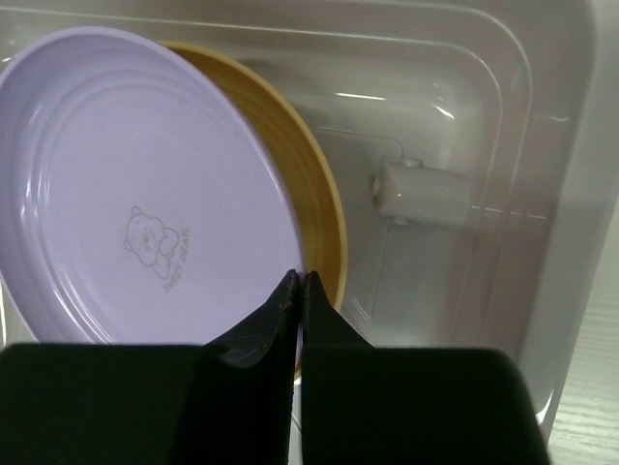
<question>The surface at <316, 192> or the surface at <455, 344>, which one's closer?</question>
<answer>It's the surface at <316, 192>.</answer>
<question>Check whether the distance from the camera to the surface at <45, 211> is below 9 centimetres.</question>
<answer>No.</answer>
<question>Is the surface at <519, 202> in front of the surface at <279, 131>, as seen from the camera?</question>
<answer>No.</answer>
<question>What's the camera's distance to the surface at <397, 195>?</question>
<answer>About 21.3 centimetres from the camera.</answer>
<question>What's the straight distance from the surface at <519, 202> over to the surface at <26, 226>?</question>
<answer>I get 27.9 centimetres.</answer>
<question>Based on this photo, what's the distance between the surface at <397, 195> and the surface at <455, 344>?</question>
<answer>Straight line: 9.8 centimetres.</answer>
